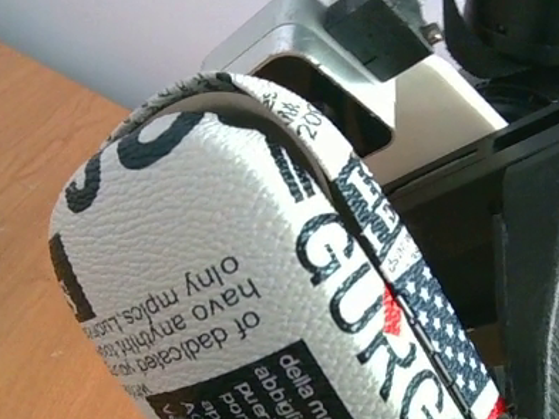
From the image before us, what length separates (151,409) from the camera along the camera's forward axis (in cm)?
8.8

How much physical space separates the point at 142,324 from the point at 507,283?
75 millimetres

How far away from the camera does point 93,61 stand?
2.319 feet

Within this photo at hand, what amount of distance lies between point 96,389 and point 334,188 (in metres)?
0.350

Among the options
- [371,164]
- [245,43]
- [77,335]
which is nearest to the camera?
[245,43]

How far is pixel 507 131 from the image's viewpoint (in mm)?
149

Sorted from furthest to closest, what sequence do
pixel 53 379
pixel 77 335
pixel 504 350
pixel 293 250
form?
pixel 77 335 → pixel 53 379 → pixel 504 350 → pixel 293 250

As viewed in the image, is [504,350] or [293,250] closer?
[293,250]

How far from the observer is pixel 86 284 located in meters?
0.085

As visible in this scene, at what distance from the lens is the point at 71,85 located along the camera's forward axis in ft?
2.190

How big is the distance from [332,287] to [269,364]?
1.4cm

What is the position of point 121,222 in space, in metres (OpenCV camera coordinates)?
(-0.022, 0.002, 0.081)

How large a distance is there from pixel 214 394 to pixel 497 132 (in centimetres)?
11.1

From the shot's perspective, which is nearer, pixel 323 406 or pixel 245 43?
pixel 323 406

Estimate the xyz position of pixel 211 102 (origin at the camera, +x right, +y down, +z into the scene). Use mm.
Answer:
(-9, -15, 82)

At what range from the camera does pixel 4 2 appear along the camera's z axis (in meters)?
0.690

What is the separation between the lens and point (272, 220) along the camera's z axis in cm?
7.4

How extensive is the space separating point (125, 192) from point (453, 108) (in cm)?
10.5

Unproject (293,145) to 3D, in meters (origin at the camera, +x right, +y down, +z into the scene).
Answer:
(0.002, -0.009, 0.077)

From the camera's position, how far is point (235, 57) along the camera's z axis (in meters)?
0.144

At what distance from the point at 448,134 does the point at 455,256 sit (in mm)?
36

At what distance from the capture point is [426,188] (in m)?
0.154
